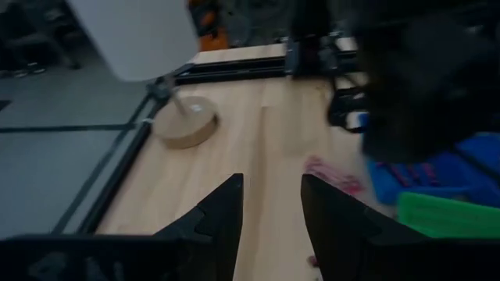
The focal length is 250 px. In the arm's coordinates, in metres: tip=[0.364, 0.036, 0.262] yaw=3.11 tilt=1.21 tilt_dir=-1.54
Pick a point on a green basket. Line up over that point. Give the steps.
Green basket: at (441, 218)
Going straight down, the gripper lands: below the image
Gap right in the image ≈ 0.194 m
Gap up in the image ≈ 0.108 m
Image right, in the arm's axes = (cos(yaw), sin(yaw)) = (cos(3.11), sin(3.11)) = (-1.000, 0.032)
Image up, in the arm's axes = (-sin(yaw), cos(yaw)) = (-0.032, -1.000)
Move = gap right × image right + gap up × image up = 0.194 × (-1.000, 0.032) + 0.108 × (-0.032, -1.000) = (-0.197, -0.102) m
Goal = tip + move = (0.364, 0.036) + (-0.197, -0.102) = (0.167, -0.066) m
Length of the move = √((-0.197)² + (-0.102)²) = 0.222 m
Lined up before moving (within 0.02 m)? 0.222 ≥ 0.02, so no
